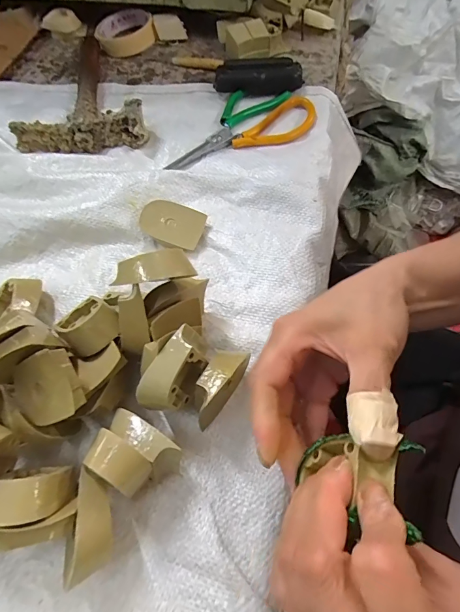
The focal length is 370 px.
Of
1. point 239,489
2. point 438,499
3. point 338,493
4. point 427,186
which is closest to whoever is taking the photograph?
point 338,493

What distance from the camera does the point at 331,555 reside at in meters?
0.136

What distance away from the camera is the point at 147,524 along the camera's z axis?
24.8 centimetres

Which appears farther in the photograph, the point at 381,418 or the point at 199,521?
the point at 199,521

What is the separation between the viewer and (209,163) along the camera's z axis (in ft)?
1.299

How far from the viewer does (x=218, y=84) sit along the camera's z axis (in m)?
0.441

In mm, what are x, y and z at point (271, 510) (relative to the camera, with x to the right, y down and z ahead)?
(27, 132, 247)

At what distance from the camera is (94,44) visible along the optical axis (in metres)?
0.514

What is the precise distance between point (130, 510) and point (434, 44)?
3.683ft

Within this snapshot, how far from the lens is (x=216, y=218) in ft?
1.169

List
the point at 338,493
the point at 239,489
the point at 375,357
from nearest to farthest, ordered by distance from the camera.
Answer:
1. the point at 338,493
2. the point at 375,357
3. the point at 239,489

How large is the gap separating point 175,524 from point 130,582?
0.126 feet

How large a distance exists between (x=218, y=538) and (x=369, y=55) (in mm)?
925

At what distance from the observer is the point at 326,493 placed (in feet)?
0.511

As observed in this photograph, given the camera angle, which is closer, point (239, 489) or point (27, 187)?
point (239, 489)

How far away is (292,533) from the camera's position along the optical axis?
0.155 meters

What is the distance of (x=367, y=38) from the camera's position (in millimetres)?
780

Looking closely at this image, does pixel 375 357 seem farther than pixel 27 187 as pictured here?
No

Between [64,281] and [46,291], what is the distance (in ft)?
0.056

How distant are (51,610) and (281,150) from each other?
1.352 feet

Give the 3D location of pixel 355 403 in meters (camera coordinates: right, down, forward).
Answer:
(0.059, 0.045, 0.173)

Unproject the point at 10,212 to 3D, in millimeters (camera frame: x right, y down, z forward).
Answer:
(-209, -90, 361)

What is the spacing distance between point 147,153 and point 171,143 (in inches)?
1.18
